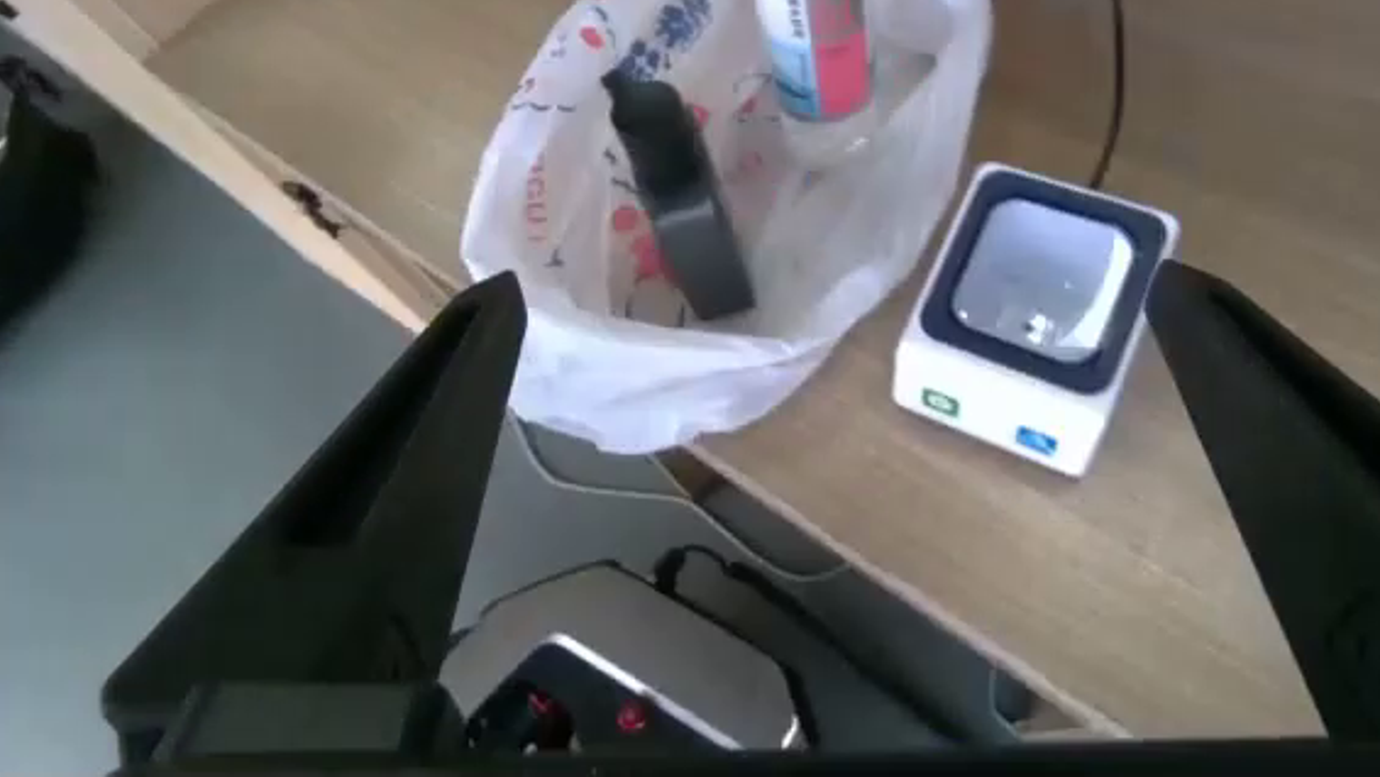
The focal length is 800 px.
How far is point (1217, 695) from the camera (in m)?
0.326
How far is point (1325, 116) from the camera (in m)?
0.443
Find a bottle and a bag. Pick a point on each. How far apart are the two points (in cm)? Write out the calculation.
Bottle: at (797, 20), depth ≈ 37.9 cm
Bag: at (638, 377), depth ≈ 36.0 cm
Offset in the image plane ≈ 18.3 cm
Depth offset = 37.9 − 36.0 = 1.9 cm
Total distance = √(offset in the image plane² + depth offset²) = √(18.3² + 1.9²) = 18.4 cm
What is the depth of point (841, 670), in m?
1.020
